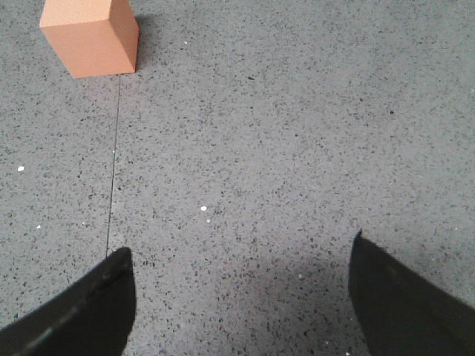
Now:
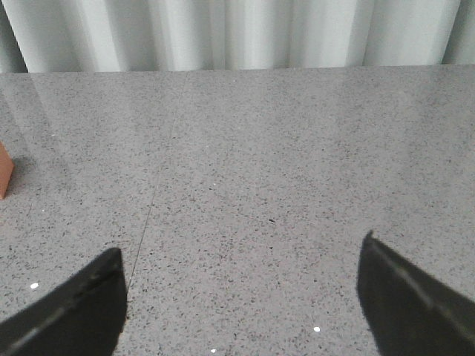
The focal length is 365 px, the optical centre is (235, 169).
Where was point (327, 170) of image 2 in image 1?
[310, 13]
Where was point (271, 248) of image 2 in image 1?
[251, 108]
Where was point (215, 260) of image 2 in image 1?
[196, 126]
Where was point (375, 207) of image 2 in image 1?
[359, 50]
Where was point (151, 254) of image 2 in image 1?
[130, 126]
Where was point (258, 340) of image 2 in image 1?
[243, 195]
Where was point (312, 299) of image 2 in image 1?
[293, 153]
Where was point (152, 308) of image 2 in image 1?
[140, 178]
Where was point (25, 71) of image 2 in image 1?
out of view
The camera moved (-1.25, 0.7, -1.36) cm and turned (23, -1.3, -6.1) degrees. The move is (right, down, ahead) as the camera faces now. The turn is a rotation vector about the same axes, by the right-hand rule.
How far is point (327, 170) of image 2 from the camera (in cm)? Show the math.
In image 1: (310, 13)
Lens distortion: small
Without the rotation = (310, 13) rotated by (-23, 1.3, 6.1) degrees = (320, 176)
Disparity in x = 320 - 327 = -7 px, too small to triangulate
Estimated depth ≈ 41.8 cm
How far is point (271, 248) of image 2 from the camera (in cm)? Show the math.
In image 1: (251, 108)
Lens distortion: small
Without the rotation = (251, 108) rotated by (-23, 1.3, 6.1) degrees = (258, 259)
Disparity in x = 258 - 271 = -13 px
Pixels from centre = 258 - 235 = 23 px
Depth = (focal length * move right - pixels from centre * move ahead) / disparity = (365 * (-1.25) - 23 * (-1.36)) / (-13) = (-456.25 - (-31.28)) / (-13) = -424.97 / (-13) = 32.7 cm
